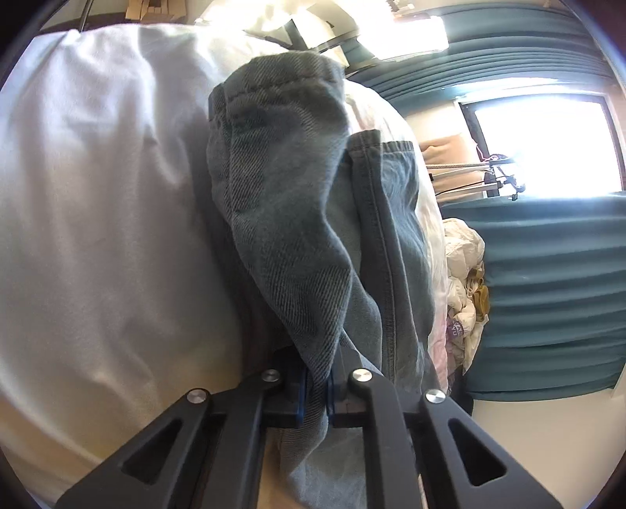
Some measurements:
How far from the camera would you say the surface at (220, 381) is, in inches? The depth is 4.5 inches.
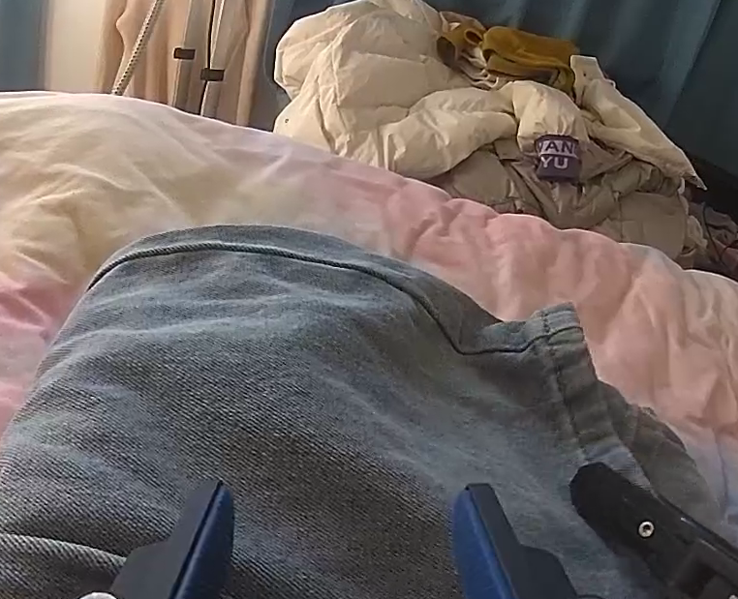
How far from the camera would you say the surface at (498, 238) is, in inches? The depth is 21.0 inches.
